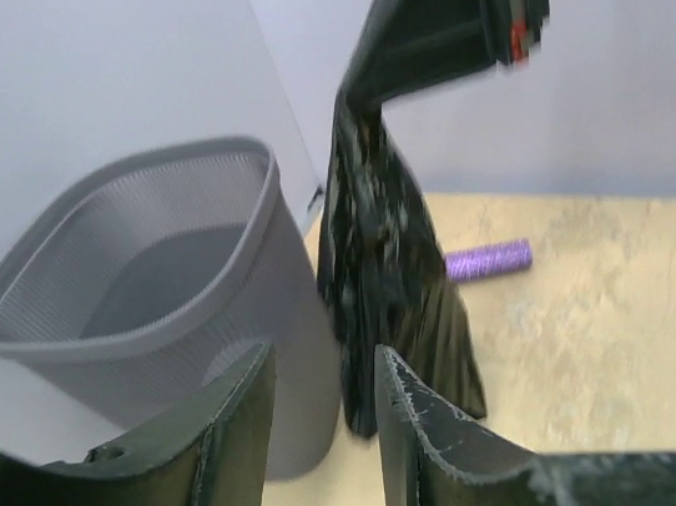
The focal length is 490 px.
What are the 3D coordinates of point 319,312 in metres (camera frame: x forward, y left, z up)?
(0.521, 0.019, -0.064)

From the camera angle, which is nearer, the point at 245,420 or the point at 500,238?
the point at 245,420

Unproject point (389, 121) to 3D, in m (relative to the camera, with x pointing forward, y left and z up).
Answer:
(0.774, -0.082, 0.207)

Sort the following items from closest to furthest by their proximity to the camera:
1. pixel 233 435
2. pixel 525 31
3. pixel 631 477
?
pixel 631 477 → pixel 233 435 → pixel 525 31

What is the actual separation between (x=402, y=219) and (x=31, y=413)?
435 mm

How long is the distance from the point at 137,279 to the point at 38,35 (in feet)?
0.85

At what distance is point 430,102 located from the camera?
723mm

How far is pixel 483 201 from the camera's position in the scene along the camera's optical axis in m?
0.76

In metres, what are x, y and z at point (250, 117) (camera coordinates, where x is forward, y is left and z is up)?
(0.748, 0.133, 0.204)

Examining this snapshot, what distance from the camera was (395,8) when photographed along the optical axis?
0.23 meters

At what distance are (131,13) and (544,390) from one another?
620 millimetres

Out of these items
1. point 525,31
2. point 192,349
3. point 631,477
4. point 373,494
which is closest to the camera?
point 631,477

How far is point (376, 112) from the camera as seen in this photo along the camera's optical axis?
263mm

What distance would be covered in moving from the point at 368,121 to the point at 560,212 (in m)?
0.53

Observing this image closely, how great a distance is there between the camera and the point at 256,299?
1.228ft

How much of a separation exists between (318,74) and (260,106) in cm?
10.5

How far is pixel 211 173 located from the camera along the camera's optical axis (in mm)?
508

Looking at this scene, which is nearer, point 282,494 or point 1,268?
point 1,268

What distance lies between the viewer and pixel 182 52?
62.6 centimetres

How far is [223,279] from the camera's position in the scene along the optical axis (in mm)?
329

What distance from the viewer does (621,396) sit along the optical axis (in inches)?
19.03

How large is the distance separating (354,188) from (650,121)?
56.1 cm

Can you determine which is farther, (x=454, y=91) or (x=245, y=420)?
(x=454, y=91)
